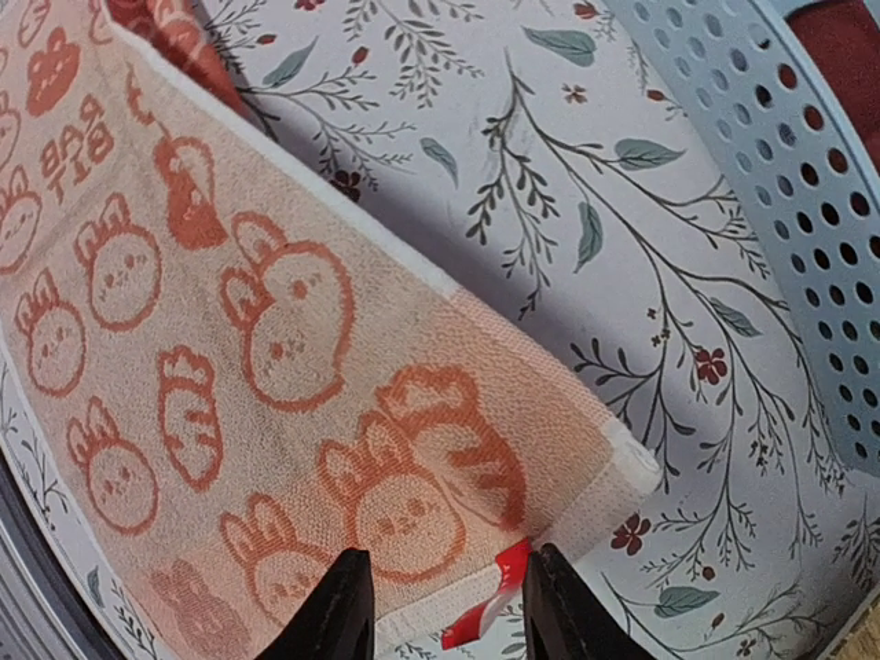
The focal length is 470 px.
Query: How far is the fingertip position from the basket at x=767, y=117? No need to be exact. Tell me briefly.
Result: The gap is 17 cm.
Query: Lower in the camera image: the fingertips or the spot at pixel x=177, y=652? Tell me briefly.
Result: The spot at pixel x=177, y=652 is lower in the camera image.
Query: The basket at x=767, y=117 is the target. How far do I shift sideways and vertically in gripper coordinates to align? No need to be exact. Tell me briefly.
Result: Go 11 cm right and 10 cm up.
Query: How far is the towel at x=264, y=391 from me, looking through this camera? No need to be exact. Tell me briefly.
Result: 17 cm.
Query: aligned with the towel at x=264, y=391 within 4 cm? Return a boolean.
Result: false
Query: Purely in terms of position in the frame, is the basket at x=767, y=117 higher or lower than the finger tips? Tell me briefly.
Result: In the frame, the basket at x=767, y=117 appears higher than the finger tips.
